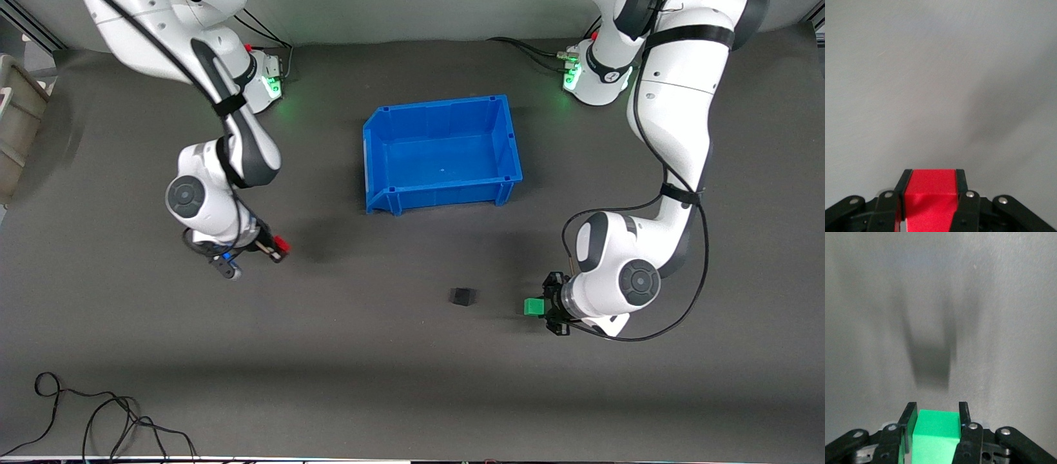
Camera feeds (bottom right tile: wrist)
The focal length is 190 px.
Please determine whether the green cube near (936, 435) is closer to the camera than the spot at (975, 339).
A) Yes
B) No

A)

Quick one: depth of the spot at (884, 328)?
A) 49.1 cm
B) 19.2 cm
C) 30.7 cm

B)

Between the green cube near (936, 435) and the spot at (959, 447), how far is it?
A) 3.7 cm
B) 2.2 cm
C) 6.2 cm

A)

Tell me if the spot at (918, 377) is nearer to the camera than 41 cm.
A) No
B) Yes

B)

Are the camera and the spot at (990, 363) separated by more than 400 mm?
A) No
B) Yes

A)

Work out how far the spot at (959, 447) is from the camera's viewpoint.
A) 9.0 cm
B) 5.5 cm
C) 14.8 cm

A)

